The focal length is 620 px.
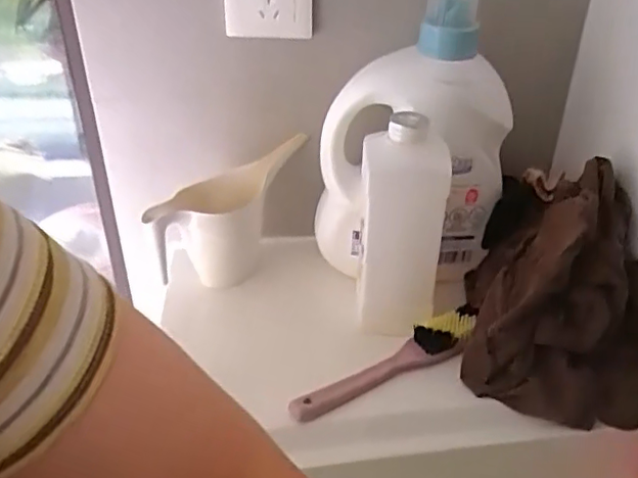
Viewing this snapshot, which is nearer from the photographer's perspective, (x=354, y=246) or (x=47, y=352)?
(x=47, y=352)

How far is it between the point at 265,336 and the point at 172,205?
18.3cm

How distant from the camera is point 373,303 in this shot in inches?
25.82

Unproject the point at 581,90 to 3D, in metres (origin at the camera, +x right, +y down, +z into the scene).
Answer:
(0.314, -0.178, 0.711)

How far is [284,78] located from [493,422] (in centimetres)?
40.2

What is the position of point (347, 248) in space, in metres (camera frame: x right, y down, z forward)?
(0.032, 0.011, 0.697)

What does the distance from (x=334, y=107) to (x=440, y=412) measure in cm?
31.9

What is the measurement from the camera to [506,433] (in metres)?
0.566

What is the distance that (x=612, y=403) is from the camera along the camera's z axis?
1.818ft

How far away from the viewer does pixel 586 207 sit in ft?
1.839

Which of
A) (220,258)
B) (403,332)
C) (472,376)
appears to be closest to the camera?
(472,376)

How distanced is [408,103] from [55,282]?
41.4 cm

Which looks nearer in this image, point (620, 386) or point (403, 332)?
point (620, 386)

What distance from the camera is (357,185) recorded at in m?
0.654

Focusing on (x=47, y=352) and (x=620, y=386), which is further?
(x=620, y=386)

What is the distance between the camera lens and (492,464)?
0.567 m

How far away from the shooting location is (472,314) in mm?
643

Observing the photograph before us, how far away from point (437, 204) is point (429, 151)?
0.173 feet

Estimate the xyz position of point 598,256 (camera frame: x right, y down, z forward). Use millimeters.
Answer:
(249, 16, 531)

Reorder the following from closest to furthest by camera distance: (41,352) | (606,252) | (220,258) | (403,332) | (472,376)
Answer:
(41,352) → (606,252) → (472,376) → (403,332) → (220,258)

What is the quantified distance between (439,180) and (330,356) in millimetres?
258

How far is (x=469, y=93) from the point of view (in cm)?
57.0

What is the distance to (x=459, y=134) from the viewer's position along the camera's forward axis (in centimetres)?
59.6
